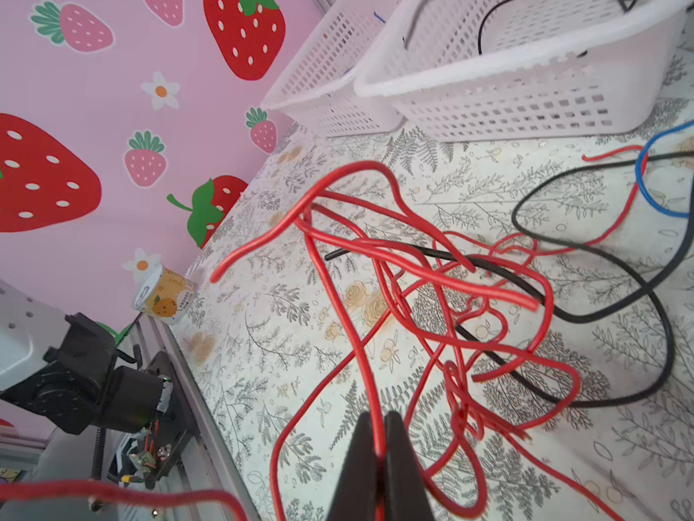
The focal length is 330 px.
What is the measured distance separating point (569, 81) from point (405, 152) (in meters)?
0.220

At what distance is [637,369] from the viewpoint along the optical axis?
16.1 cm

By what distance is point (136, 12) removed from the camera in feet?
1.985

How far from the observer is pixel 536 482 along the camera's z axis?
0.169m

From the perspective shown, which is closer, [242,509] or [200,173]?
[242,509]

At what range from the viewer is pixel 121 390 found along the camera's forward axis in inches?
16.18

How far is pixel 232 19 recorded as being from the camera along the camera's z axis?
689 millimetres

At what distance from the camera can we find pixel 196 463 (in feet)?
1.194

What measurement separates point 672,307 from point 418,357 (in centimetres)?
15.6

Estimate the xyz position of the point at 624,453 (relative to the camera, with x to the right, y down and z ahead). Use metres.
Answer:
(0.135, 0.087, 0.151)

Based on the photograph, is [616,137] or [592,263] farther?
[616,137]

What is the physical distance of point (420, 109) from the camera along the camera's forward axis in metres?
0.301

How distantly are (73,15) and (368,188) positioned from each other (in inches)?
22.32

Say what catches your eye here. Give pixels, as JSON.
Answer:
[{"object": "blue cable", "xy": [674, 214]}]

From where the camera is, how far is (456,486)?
0.637 ft

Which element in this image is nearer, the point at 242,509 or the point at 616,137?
the point at 616,137

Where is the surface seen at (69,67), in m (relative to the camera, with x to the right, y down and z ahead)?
(-0.448, -0.295, 0.577)

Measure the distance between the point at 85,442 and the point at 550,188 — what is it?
710 mm
